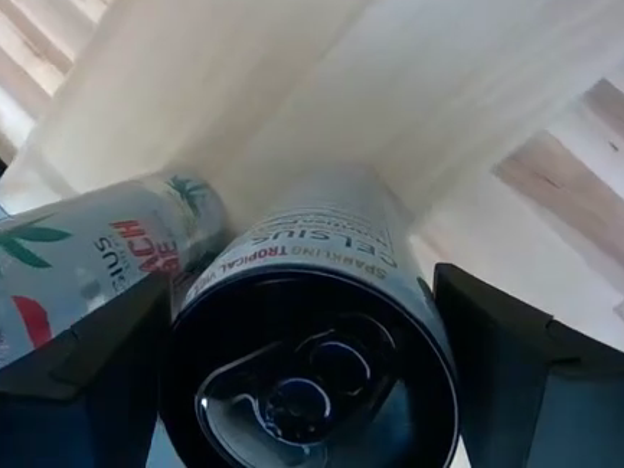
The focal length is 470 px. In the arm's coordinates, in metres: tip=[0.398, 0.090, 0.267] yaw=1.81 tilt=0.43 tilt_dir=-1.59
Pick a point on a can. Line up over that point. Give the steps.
Can: pixel (309, 372)
Going straight down, the gripper lands at: (289, 294)
Error right in the image ≈ 0.014 m
Error up in the image ≈ 0.001 m
Image right, in the arm's axes = (cos(yaw), sin(yaw)) = (cos(1.81), sin(1.81)) = (-0.237, 0.972)
Image up, in the arm's axes = (-sin(yaw), cos(yaw)) = (-0.972, -0.237)
Move = error right · image right + error up · image up = 0.014 · (-0.237, 0.972) + 0.001 · (-0.972, -0.237) = (-0.004, 0.013) m
New position = tip + move = (0.398, 0.090) + (-0.004, 0.013) = (0.394, 0.103) m
Length of the move = √((-0.004)² + 0.013²) = 0.014 m
Lined up before the move (within 0.02 m)? 0.014 < 0.02, so yes
